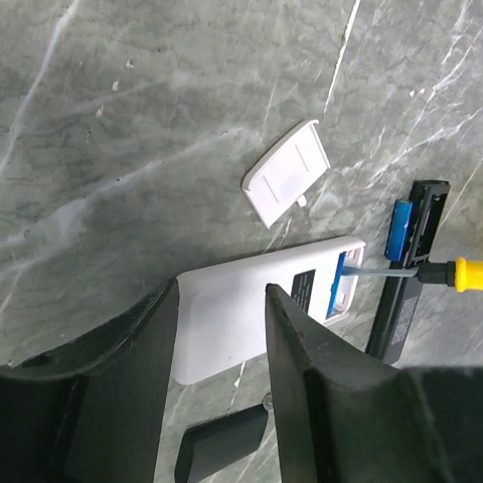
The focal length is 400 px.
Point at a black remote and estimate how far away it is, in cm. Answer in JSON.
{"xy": [397, 317], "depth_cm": 29.8}
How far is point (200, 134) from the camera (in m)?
0.162
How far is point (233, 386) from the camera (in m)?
0.235
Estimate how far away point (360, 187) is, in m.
0.238
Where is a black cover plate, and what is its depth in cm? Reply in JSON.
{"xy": [223, 443], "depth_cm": 23.7}
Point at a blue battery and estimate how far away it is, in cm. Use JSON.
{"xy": [336, 281], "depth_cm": 23.1}
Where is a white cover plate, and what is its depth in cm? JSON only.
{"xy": [286, 172], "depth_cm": 19.4}
